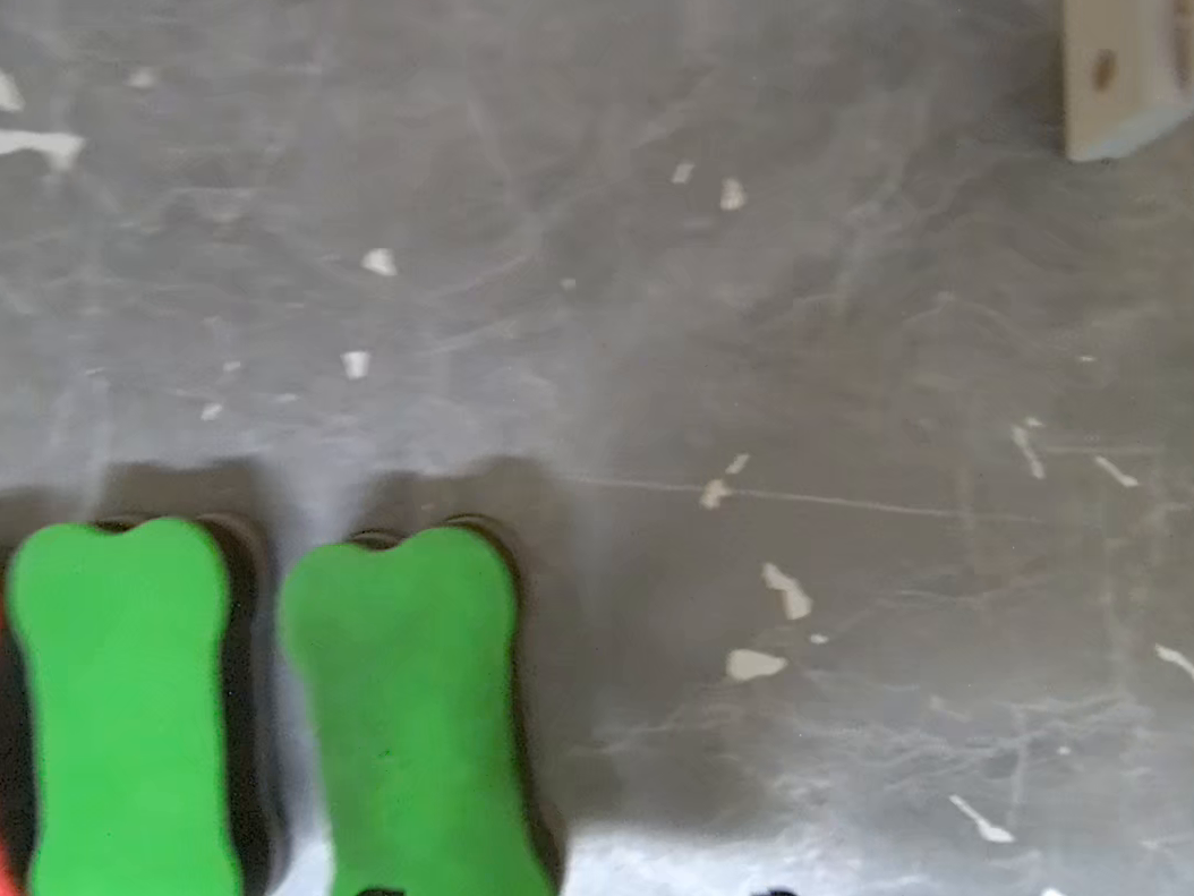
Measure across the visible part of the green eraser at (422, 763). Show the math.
Real span ≈ 3.3 cm
Edge pixels: (323, 776), (516, 752)
Apparent span = sqrt((516 - 323)^2 + (776 - 752)^2) = 194 px
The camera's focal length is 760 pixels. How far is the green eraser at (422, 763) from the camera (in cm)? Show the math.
Depth = focal length * real span / apparent span = 760 * 3.3 / 194 = 12.9 cm
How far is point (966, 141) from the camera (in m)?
0.132
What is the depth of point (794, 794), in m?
0.139
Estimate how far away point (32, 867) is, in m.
0.134
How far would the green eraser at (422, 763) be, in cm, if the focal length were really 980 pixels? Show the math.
Depth = focal length * real span / apparent span = 980 * 3.3 / 194 = 16.7 cm
